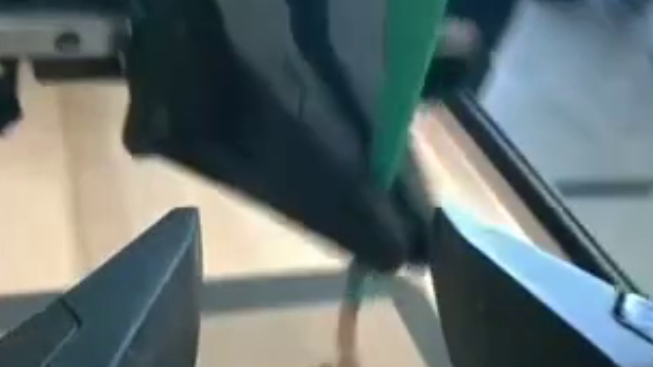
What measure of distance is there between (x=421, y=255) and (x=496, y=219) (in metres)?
0.431

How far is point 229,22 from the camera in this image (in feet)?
0.489

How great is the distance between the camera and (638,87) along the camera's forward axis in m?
2.904

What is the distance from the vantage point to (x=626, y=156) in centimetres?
243.5

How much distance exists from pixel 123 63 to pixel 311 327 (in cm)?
27.9

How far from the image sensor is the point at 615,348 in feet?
0.221

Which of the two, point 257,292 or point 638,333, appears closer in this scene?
point 638,333

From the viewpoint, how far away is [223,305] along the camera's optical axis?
0.412 m

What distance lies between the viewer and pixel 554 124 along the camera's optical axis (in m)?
2.461

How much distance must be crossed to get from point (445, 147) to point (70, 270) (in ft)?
1.106

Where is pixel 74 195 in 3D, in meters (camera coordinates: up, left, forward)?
(-0.008, 0.163, 0.439)

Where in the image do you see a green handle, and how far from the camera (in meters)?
(412, 22), 0.130 meters

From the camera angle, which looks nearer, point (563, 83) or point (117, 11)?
point (117, 11)

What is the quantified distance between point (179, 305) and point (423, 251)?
0.217 ft

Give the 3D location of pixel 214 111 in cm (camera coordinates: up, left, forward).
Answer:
(1.8, 2.7, 16.7)

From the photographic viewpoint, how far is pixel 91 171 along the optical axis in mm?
461

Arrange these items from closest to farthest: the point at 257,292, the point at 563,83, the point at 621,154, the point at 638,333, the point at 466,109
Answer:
1. the point at 638,333
2. the point at 257,292
3. the point at 466,109
4. the point at 621,154
5. the point at 563,83

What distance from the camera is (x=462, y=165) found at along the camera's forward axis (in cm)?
59.7
